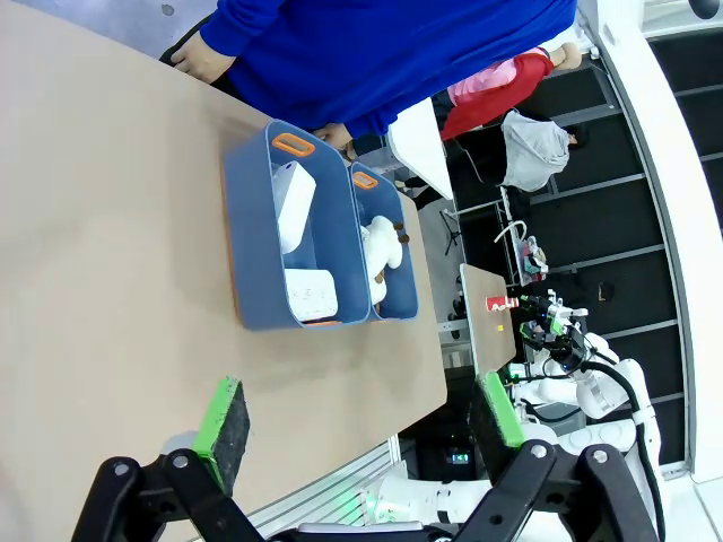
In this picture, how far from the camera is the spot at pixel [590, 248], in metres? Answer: 4.170
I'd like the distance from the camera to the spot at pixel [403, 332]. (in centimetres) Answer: 93.7
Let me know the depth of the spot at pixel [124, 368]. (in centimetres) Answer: 35.6
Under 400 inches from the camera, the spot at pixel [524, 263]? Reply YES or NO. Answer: YES
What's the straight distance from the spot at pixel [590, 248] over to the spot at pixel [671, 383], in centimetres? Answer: 187.0
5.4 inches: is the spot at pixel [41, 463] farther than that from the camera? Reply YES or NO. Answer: YES
